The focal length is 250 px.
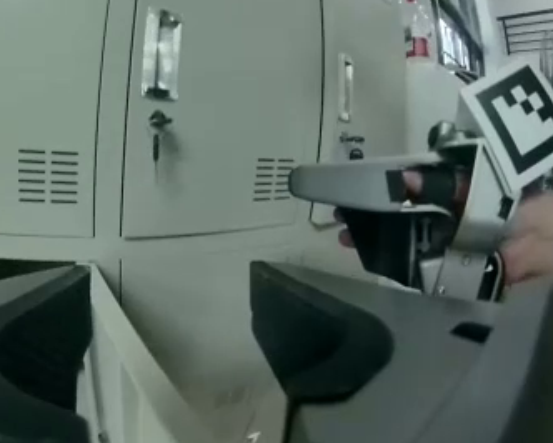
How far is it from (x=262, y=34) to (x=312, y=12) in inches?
4.57

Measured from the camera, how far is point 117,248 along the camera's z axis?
257 millimetres

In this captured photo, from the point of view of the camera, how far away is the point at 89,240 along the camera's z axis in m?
0.234

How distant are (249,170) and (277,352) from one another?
26.9cm

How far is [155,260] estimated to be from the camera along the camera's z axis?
29.2cm

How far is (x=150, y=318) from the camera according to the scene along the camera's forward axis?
1.043ft

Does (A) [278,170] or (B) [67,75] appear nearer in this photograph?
(B) [67,75]

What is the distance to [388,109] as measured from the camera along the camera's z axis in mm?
503

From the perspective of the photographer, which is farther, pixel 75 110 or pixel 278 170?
pixel 278 170

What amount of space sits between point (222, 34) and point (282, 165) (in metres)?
0.196

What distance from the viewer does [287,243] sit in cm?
41.9

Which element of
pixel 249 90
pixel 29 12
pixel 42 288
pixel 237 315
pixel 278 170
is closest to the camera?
pixel 42 288

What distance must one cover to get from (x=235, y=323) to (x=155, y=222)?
22.7cm

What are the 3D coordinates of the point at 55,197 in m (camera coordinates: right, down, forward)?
(-0.223, -0.012, 0.195)

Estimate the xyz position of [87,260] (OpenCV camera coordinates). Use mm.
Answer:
(-207, 58, 240)

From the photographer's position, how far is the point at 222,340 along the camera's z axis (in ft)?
1.349

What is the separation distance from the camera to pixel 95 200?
22.4 centimetres

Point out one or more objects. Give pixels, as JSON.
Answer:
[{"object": "open bottom door", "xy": [147, 412]}]
